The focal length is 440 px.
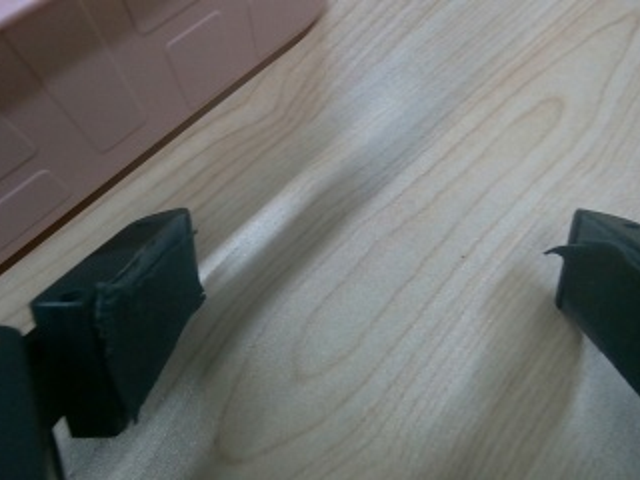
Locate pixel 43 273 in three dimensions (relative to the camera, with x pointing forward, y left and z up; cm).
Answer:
(10.7, 6.6, -0.8)

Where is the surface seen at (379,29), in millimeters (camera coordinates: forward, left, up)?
(136, -19, 67)

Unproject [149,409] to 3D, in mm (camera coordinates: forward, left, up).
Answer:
(93, 36, -36)

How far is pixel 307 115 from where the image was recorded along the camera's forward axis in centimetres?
12.3

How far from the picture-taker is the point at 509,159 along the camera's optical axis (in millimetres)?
114

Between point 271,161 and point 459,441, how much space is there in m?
0.08

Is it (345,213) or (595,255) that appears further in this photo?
(345,213)

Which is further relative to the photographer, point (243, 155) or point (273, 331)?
point (243, 155)

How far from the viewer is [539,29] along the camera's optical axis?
13.3cm

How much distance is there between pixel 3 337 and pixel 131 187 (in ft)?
0.20

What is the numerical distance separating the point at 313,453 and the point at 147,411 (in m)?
0.04

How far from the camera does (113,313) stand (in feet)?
0.21

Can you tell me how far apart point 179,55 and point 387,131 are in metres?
0.06

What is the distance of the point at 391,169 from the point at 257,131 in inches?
1.52

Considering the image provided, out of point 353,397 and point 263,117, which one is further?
point 263,117

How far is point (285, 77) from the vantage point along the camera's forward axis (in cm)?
12.9

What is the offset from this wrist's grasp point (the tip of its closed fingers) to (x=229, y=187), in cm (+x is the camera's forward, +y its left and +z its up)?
(0.2, 4.0, 2.1)

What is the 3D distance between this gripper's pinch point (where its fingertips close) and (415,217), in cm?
1.6

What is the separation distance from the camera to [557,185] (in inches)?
4.33

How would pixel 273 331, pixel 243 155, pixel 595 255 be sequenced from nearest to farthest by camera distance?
pixel 595 255
pixel 273 331
pixel 243 155

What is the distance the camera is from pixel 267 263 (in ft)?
0.35

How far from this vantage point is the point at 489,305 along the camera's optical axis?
0.322 feet

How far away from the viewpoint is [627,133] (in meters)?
0.12

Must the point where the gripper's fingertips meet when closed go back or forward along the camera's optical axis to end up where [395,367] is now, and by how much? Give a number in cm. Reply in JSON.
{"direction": "back", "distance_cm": 1.9}

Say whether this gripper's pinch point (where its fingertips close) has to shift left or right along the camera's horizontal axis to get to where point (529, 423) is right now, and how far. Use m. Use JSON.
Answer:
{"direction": "right", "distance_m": 0.027}

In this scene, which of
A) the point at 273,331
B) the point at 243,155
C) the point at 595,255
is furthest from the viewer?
the point at 243,155

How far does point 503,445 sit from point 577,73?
0.354 ft
